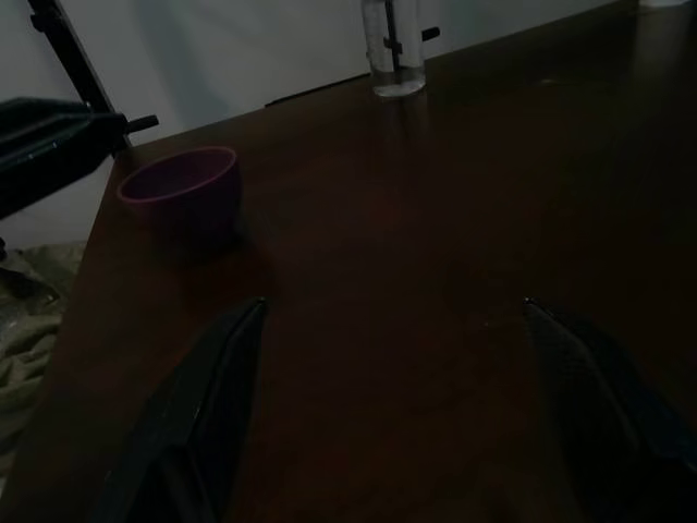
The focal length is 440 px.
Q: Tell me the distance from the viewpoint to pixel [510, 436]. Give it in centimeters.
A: 16.5
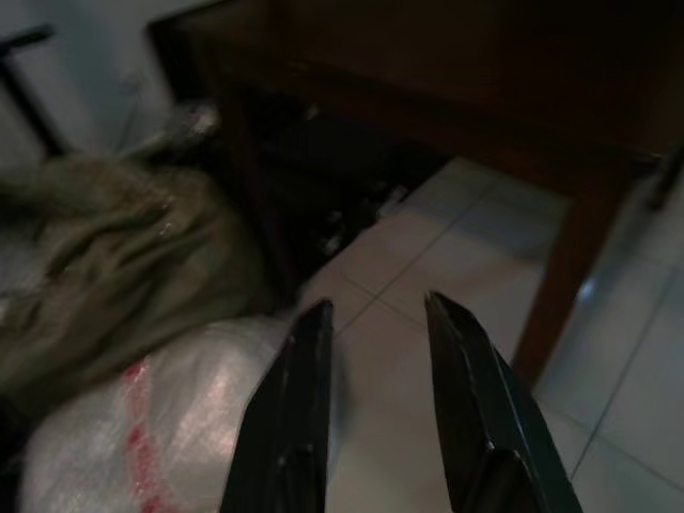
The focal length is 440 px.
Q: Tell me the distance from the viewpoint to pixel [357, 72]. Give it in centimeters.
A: 44.2
